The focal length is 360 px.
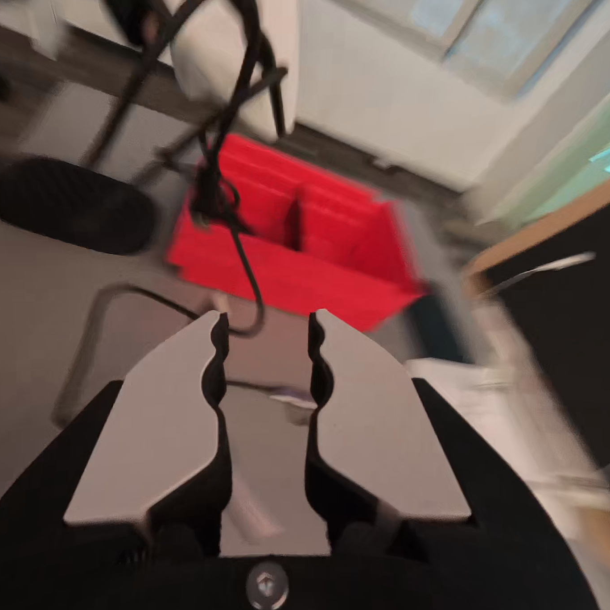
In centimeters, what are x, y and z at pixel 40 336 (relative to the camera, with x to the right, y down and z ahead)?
(-25.4, 3.2, 31.9)

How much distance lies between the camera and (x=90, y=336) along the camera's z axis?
0.34 m

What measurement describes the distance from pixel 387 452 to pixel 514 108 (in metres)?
3.71

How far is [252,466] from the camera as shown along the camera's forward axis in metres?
0.33

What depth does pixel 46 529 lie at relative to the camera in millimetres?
53

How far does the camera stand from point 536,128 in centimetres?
314.7

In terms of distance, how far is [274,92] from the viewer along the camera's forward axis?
17.2cm

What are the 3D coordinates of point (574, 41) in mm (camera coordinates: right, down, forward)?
(1800, -1758, 2802)

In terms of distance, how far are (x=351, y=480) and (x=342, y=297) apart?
39.2cm

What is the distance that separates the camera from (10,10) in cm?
198.7

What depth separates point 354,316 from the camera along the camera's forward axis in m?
0.48

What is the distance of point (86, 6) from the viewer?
7.272ft

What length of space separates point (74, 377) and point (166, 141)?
46.9cm

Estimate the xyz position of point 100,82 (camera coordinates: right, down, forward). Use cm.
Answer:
(-120.3, -127.5, 210.0)

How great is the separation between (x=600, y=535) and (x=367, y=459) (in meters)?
0.33

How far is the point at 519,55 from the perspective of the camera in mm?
2879
